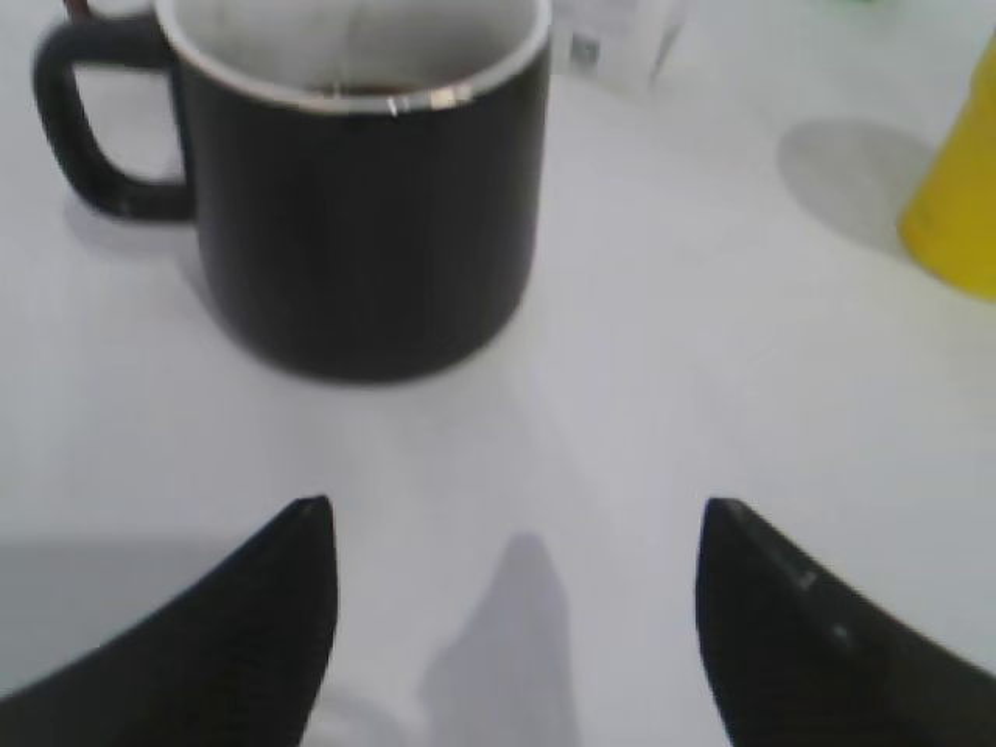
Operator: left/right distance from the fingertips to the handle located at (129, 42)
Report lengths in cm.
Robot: 8.1 cm left, approximately.
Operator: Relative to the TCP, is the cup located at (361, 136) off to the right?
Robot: no
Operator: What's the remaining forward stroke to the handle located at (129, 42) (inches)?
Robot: Around 2.9 in forward.
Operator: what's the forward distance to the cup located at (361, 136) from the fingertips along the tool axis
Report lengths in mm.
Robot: 46 mm ahead.
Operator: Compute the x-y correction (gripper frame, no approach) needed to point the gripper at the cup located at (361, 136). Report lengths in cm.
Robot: It's 2.8 cm left and 5.8 cm up.
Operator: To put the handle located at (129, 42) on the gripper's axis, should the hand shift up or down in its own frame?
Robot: Shift up.
